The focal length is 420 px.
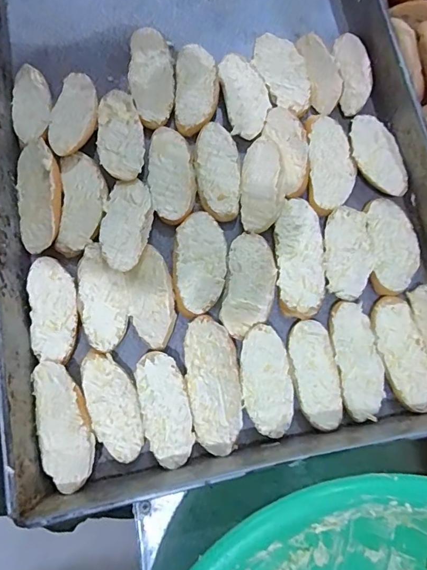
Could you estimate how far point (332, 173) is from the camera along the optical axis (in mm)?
383

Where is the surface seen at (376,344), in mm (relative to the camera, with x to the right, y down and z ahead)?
(138, 49, 361)

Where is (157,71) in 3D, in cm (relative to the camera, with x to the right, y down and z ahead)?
(-5.5, -21.0, 39.6)

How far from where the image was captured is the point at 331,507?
249 millimetres

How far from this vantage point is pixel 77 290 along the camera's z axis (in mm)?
363

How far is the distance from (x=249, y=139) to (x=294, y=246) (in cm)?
11.6

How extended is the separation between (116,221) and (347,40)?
0.939ft

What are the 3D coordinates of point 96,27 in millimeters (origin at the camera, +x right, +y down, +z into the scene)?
(-121, -268, 414)

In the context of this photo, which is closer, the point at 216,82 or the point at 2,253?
the point at 2,253

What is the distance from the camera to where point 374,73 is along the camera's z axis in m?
0.387

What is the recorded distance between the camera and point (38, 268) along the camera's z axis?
14.24 inches

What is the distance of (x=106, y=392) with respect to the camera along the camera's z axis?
1.150 feet

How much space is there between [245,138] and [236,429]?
26.0 cm

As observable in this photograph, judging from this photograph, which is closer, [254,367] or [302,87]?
[254,367]

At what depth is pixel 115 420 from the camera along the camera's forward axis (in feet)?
1.140

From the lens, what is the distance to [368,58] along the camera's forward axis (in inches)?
15.17

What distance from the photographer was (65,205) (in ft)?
1.221

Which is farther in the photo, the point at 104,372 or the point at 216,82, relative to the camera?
the point at 216,82

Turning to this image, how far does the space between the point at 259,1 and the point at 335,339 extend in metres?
0.366

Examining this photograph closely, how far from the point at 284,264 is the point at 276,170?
0.084 metres

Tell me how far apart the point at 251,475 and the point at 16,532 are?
80.6cm
